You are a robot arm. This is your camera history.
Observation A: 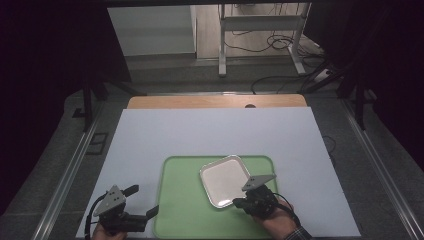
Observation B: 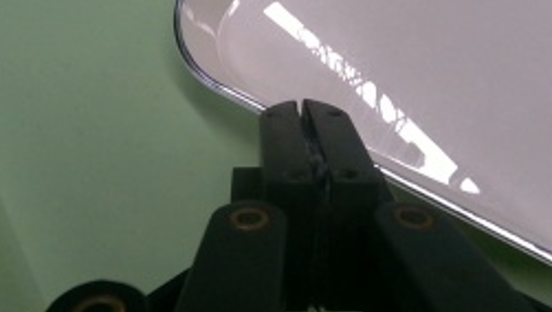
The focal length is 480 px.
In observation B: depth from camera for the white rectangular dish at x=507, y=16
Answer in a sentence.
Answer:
The white rectangular dish at x=507, y=16 appears at a camera distance of 0.145 m.
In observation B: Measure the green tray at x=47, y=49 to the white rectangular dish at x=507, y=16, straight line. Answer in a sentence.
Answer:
Measured in 3D, the distance from the green tray at x=47, y=49 to the white rectangular dish at x=507, y=16 is 0.158 m.
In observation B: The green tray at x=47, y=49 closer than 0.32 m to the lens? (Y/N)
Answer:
Y
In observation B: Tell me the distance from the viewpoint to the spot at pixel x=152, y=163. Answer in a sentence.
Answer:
The z-distance from the camera to the spot at pixel x=152, y=163 is 0.151 m.
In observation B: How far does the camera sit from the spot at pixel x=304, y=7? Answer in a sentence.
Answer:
Seen from the camera, the spot at pixel x=304, y=7 lies at a depth of 0.158 m.
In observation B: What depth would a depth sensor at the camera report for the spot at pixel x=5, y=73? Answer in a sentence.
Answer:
The spot at pixel x=5, y=73 lies at roughly 0.171 m from the camera.
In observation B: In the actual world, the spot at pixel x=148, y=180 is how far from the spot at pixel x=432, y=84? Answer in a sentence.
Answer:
In the real scene, the spot at pixel x=148, y=180 and the spot at pixel x=432, y=84 are separated by 0.091 m, point to point.
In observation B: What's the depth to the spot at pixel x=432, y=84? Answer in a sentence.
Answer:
By my estimate, the spot at pixel x=432, y=84 is 0.143 m from the camera.
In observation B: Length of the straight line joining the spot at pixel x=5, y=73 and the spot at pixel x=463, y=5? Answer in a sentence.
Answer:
The Euclidean distance from the spot at pixel x=5, y=73 to the spot at pixel x=463, y=5 measures 0.162 m.
